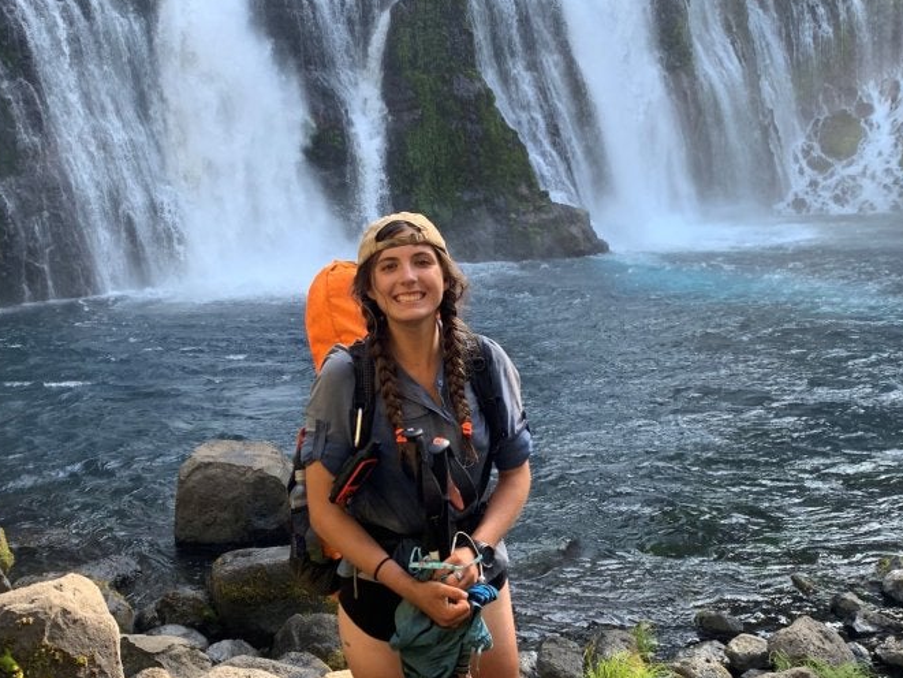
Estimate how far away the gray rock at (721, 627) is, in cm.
807.8
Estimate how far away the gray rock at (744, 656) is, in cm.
756.2
